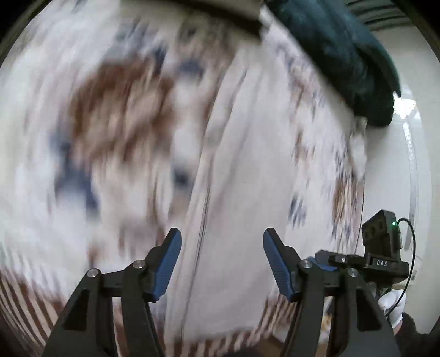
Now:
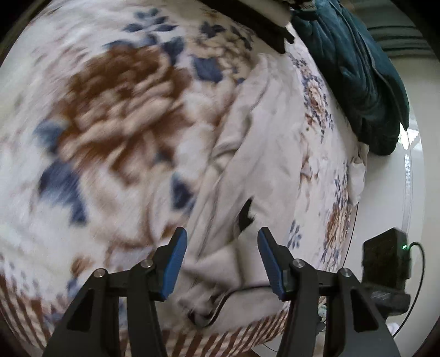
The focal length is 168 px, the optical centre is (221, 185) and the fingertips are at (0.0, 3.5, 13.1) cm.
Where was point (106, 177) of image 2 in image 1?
[113, 171]
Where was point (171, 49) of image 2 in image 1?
[157, 51]
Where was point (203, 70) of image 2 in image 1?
[188, 66]
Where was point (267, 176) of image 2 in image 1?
[259, 159]
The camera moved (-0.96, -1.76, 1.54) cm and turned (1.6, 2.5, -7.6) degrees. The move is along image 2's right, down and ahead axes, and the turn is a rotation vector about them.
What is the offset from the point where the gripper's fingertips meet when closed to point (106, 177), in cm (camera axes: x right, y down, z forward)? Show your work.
Match in image 1: (113, 171)
Lens distortion: too large to triangulate
Depth ~ 12.1 cm
Right of the camera ~ -10.0 cm
Down from the camera ~ -0.7 cm
From the fingertips = (right, down, depth) - fingertips = (-10.0, -0.7, 12.1) - (0.0, 3.5, 13.1) = (-10.0, -4.2, -1.0) cm
Between the fingers? no
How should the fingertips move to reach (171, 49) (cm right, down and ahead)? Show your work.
Match in image 1: (157, 51)
Lens distortion: too large to triangulate
Depth ~ 14.3 cm
Right of the camera ~ -5.9 cm
Down from the camera ~ -16.1 cm
From the fingertips = (right, down, depth) - fingertips = (-5.9, -16.1, 14.3) - (0.0, 3.5, 13.1) = (-5.9, -19.6, 1.2) cm
Between the fingers? no
